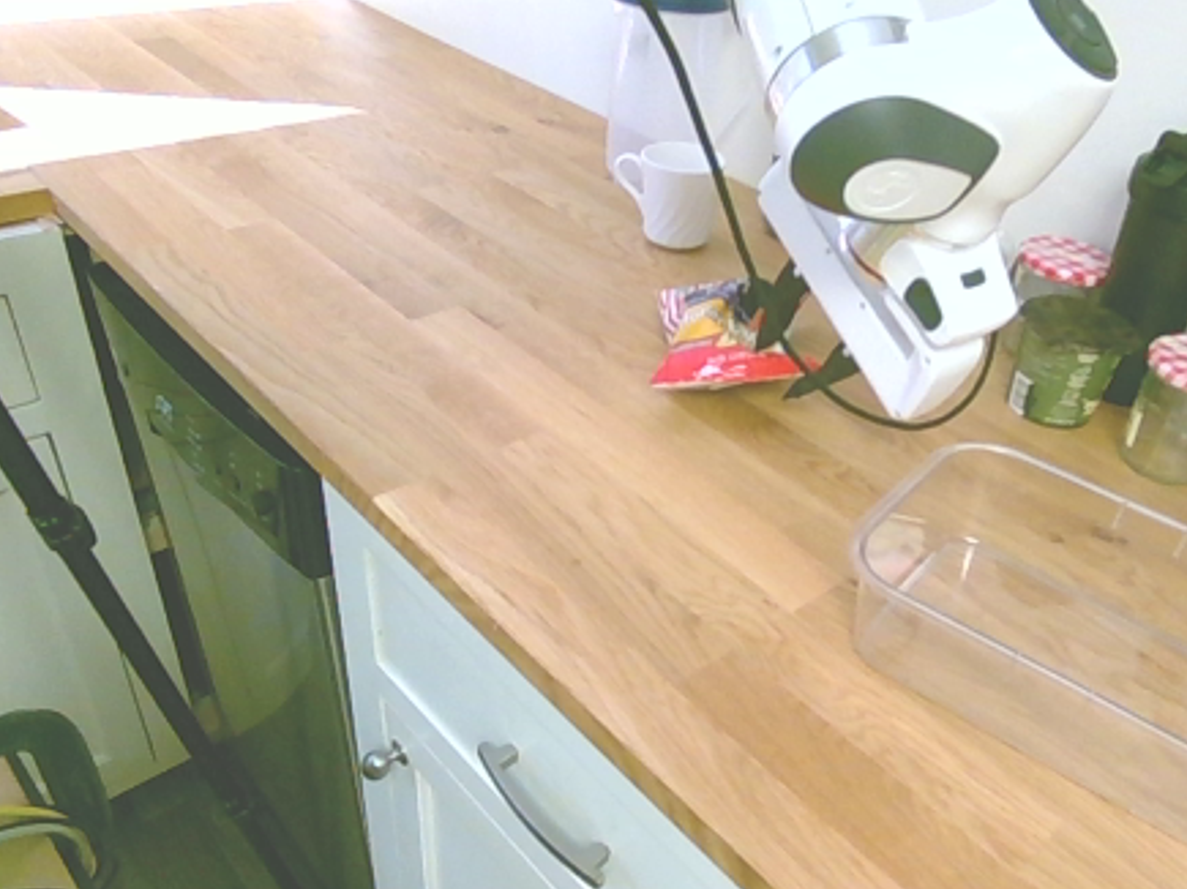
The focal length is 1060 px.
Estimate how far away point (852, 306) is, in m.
0.705
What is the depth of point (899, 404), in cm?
69.4
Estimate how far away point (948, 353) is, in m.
0.656
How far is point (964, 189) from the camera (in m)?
0.553
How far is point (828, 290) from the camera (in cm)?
71.9
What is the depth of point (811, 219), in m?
0.712
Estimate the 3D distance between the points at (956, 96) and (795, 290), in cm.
24.9
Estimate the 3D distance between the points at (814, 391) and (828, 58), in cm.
29.1
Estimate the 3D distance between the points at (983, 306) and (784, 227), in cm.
16.3
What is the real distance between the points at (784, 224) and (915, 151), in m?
0.224
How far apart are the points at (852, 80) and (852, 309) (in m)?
0.212
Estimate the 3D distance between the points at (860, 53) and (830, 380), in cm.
27.6
